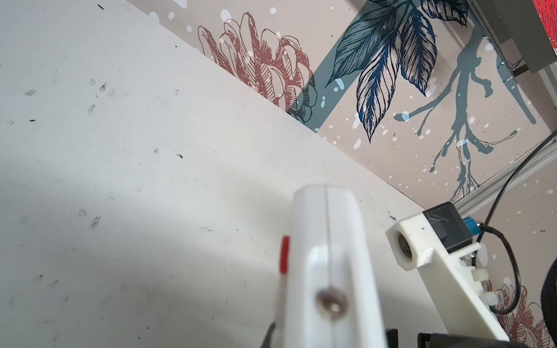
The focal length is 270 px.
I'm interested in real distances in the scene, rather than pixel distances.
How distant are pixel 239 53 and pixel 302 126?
17.9 cm

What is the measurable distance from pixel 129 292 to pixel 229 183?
0.15 meters

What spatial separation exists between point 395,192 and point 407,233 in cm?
57.1

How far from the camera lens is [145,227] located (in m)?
0.23

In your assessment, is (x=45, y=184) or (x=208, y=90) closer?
(x=45, y=184)

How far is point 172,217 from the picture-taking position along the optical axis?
0.824ft

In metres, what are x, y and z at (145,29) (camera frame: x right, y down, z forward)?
(-0.191, -0.197, 0.424)

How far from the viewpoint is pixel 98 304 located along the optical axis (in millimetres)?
181

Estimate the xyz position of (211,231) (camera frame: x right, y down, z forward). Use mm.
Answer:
(-62, 52, 265)

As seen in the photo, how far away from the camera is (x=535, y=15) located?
1.128 ft

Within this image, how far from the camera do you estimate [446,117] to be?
25.19 inches

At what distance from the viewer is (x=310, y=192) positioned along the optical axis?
7.5 cm

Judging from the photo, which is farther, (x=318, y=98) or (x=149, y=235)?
(x=318, y=98)

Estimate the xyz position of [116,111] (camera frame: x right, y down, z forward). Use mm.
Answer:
(-159, -58, 290)

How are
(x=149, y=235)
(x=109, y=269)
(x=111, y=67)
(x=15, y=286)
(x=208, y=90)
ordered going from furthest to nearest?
(x=208, y=90)
(x=111, y=67)
(x=149, y=235)
(x=109, y=269)
(x=15, y=286)

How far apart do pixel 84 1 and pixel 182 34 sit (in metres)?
0.15

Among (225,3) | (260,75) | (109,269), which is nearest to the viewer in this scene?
(109,269)

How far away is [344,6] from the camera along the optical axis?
49.2 centimetres

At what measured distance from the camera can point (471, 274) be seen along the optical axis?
0.17 metres

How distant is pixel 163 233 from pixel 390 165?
2.094 feet

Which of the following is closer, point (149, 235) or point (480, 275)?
point (480, 275)

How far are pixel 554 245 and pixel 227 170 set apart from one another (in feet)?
2.66

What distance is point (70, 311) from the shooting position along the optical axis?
171mm
